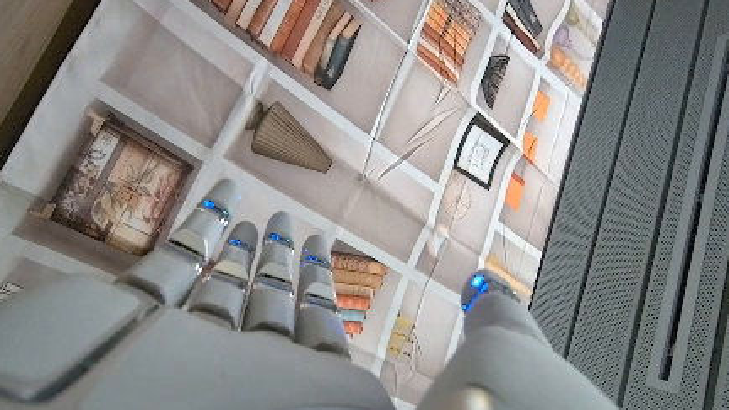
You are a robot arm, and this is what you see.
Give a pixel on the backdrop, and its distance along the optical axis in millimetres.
(350, 83), 616 mm

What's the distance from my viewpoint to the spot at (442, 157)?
~695 mm

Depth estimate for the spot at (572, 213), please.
~1584 mm

